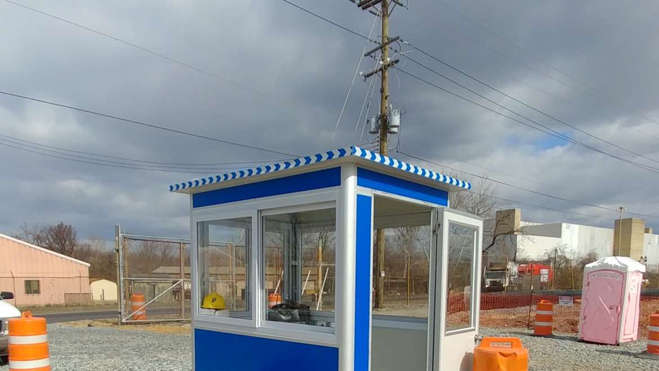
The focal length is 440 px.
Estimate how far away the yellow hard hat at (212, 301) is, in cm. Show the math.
Edge pixels: (201, 302), (225, 302)
Physical size ≈ 27.7 cm
Size in the image = 225 - 201 = 24 px
Distance = focal length * physical size / size in the image = 440 * 27.7 / 24 = 507.8 cm
